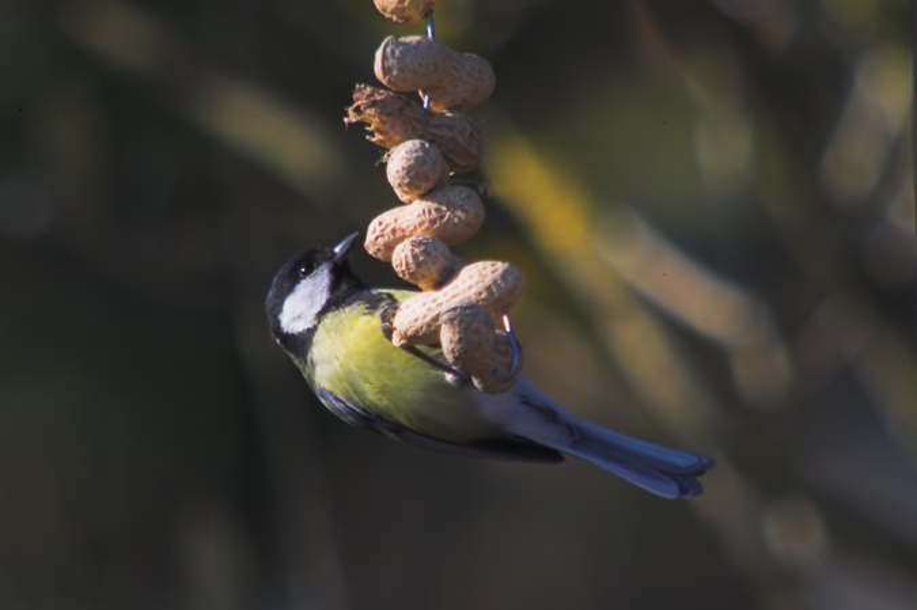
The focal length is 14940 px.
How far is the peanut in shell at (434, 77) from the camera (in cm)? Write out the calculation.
Endpoints: (375, 52), (490, 95)
Real size ≈ 3.2 cm
Size in the image = √((490 - 375)² + (95 - 52)²) = 123 px
Distance = focal length · real size / size in the image = 14940 · 3.2 / 123 = 388.7 cm
